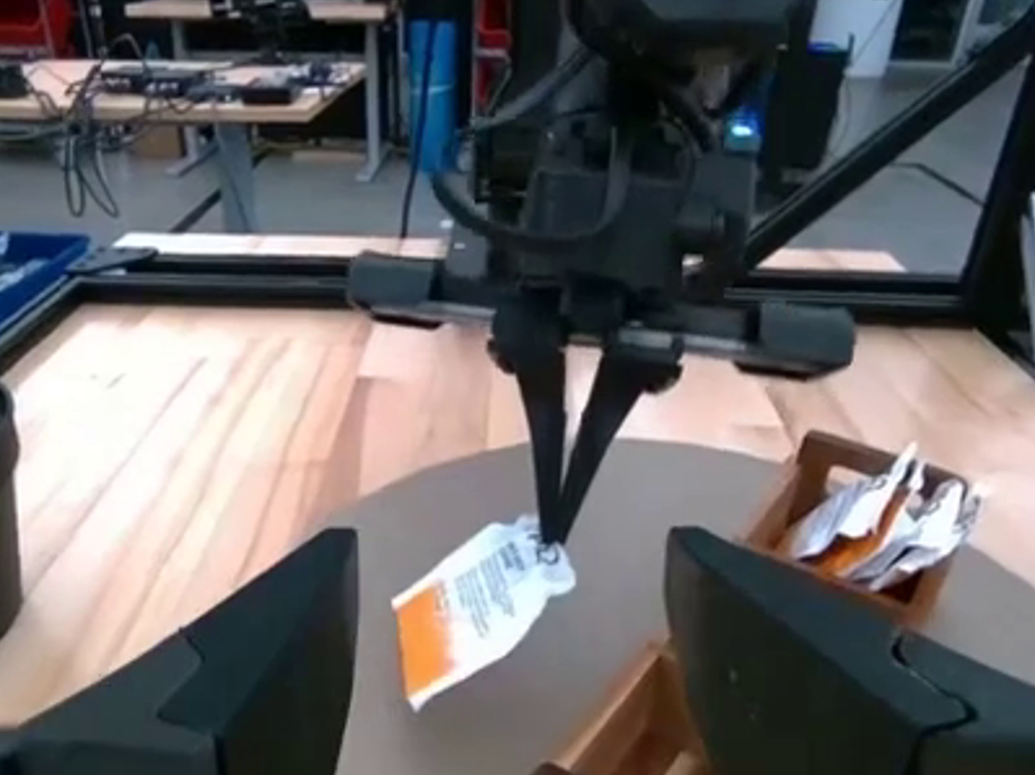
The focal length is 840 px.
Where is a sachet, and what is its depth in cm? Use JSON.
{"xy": [473, 607], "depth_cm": 31.9}
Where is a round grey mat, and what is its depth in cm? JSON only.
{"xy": [460, 506], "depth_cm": 44.7}
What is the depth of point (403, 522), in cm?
43.6
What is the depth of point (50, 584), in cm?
39.6
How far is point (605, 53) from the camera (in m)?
0.260
